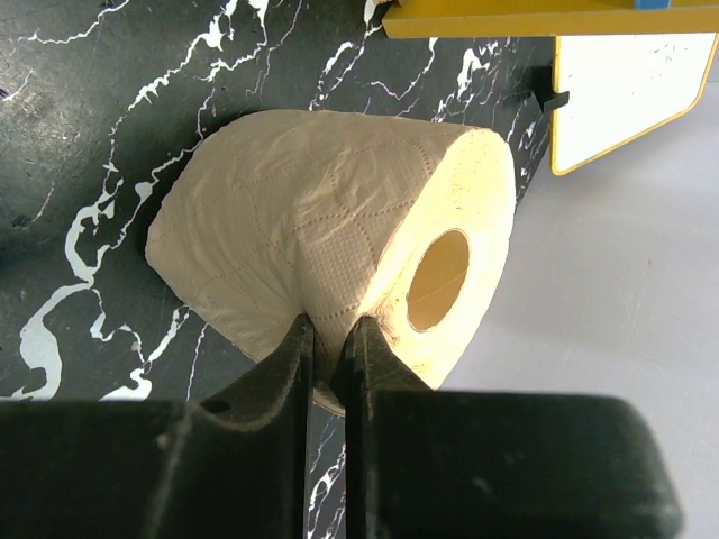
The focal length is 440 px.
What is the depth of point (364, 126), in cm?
15.1
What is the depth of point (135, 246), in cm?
17.8
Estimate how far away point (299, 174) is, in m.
0.144
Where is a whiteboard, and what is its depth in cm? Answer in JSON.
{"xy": [630, 83], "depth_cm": 48.6}
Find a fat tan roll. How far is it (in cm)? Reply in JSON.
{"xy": [338, 218], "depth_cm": 13.1}
